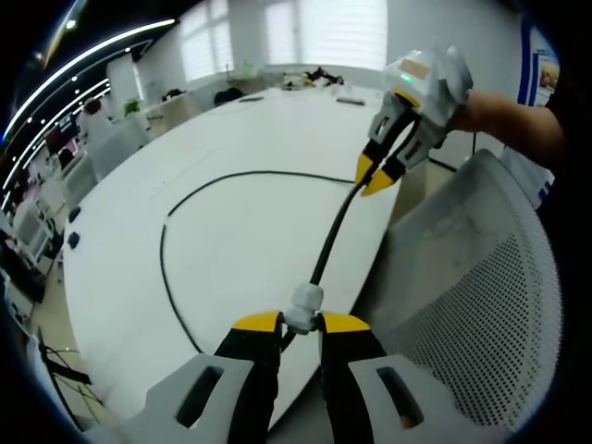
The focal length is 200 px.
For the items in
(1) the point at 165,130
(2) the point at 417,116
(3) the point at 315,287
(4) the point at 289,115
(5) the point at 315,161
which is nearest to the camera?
(3) the point at 315,287

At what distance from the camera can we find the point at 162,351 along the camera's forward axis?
0.198 m

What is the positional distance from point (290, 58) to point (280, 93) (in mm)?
1257

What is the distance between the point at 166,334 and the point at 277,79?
242.2 centimetres

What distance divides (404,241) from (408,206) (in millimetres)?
1475

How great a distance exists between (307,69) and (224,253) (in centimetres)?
242.2

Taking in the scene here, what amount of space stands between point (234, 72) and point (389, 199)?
9.966 ft

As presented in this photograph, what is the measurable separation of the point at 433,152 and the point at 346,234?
7.850 ft

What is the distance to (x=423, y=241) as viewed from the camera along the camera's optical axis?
0.780ft

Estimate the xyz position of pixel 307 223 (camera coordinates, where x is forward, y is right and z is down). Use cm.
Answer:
(36.3, 1.5, -0.1)

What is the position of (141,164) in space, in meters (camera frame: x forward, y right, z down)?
(0.607, -0.670, -0.253)

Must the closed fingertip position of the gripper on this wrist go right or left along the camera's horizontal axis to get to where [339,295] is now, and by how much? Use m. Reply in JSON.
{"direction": "right", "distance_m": 0.054}

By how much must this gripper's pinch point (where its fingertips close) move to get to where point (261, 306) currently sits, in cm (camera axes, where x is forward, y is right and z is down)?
(14.6, -5.8, 6.1)

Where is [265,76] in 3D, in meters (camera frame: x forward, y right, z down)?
(1.818, -0.408, -1.741)

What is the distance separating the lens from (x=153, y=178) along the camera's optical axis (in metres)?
0.510

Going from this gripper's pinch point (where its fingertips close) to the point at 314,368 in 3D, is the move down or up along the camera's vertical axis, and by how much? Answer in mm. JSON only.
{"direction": "down", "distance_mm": 127}

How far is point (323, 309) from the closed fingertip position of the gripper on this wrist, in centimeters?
15.7

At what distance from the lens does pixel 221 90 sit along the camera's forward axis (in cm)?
129.4

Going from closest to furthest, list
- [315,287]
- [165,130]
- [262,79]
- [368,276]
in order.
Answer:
1. [315,287]
2. [368,276]
3. [262,79]
4. [165,130]

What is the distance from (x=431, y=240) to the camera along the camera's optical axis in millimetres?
222

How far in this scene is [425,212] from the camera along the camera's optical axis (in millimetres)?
253

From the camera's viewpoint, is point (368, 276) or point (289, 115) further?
point (289, 115)

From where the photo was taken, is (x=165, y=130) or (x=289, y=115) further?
(x=165, y=130)

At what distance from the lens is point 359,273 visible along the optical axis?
29.2 centimetres

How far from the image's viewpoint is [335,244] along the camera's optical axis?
13.00 inches

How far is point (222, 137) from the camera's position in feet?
2.179

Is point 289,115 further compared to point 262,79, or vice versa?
point 262,79
